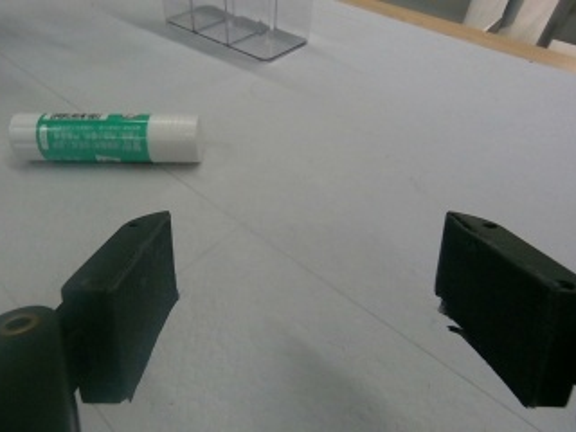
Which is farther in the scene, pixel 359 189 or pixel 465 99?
pixel 465 99

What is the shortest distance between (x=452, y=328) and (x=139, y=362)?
0.12m

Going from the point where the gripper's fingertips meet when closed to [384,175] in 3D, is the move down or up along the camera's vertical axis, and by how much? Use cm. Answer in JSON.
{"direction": "up", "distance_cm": 2.9}

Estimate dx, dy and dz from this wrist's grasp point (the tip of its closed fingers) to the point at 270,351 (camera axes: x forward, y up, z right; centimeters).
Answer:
(3.3, -4.4, -1.0)

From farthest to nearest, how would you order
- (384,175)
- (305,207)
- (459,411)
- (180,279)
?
(384,175) > (305,207) > (180,279) > (459,411)

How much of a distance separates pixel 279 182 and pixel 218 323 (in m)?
0.09

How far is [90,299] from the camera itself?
0.06 meters

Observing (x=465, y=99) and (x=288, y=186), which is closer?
(x=288, y=186)

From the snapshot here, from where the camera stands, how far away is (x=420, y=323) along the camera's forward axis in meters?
0.16

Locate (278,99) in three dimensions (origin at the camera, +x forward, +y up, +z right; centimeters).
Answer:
(26.9, 8.0, -0.7)

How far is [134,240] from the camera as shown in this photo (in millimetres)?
82

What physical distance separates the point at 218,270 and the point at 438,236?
0.11m

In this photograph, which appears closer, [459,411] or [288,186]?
[459,411]

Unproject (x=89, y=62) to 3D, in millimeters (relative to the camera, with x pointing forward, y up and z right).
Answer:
(292, 118, -153)

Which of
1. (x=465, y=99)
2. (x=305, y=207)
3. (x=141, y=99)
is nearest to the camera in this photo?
(x=305, y=207)

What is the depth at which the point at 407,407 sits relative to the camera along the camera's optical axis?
135 millimetres

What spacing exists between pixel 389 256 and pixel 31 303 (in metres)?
0.15

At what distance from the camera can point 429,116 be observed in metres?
0.27

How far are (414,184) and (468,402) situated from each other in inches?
4.47

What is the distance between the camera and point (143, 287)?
0.256 feet

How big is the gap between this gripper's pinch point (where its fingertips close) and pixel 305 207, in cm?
8.7

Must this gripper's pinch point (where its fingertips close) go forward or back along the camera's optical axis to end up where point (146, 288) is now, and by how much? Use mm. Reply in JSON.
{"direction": "back", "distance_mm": 32}

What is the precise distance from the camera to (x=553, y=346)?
0.229 ft

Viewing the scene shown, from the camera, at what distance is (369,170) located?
0.731 ft

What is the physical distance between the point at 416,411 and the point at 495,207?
12.1 cm

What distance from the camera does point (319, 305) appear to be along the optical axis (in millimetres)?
161

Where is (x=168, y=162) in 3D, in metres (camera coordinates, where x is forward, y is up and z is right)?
(0.214, 0.029, -0.066)
